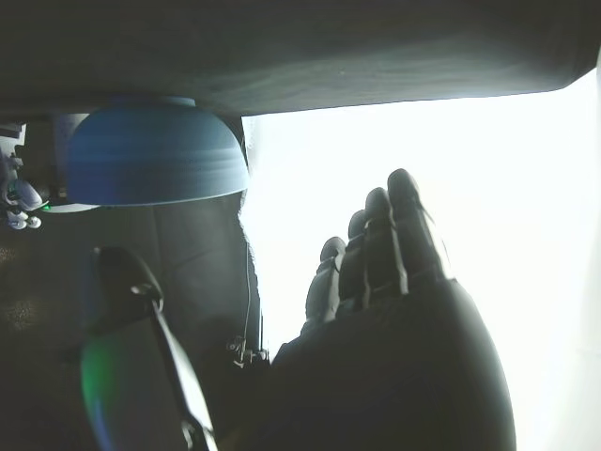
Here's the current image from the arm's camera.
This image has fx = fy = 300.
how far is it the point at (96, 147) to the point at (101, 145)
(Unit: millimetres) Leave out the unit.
4

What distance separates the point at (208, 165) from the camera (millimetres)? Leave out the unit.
210

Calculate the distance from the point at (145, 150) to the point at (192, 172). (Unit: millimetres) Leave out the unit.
32

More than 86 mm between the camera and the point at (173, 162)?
yes

